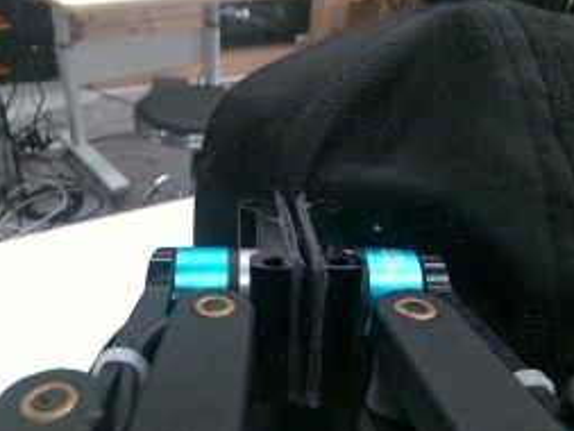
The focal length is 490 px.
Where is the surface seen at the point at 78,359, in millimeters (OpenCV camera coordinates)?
(-137, 94, 309)

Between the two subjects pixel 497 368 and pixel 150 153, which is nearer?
pixel 497 368

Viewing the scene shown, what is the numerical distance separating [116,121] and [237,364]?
2.261 metres

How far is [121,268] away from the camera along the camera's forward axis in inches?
15.37

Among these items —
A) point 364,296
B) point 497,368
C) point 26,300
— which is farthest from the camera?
point 26,300

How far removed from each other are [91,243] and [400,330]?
39.2 cm

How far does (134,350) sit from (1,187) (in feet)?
5.520

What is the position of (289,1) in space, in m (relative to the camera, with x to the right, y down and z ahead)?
(0.005, -1.176, 2.736)

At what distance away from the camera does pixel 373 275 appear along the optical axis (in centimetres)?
8.8

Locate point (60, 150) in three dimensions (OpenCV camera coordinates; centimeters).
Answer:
(-86.7, -24.7, 181.3)

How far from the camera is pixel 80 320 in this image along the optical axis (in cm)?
33.7

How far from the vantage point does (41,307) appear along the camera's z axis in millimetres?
345

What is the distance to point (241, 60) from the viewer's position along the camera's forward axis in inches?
107.41

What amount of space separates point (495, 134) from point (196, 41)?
1.996 m

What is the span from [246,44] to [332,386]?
283.2cm

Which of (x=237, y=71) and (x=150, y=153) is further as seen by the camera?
(x=237, y=71)

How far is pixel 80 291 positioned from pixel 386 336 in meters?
0.339

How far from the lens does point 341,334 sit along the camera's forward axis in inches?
3.57

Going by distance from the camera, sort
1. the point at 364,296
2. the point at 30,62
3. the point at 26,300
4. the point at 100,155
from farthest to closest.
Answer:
the point at 30,62 > the point at 100,155 > the point at 26,300 > the point at 364,296

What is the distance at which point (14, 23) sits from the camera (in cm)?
226.6

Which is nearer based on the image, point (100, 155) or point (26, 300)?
point (26, 300)

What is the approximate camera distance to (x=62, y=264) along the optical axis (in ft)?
1.274

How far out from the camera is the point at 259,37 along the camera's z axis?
2.760 metres
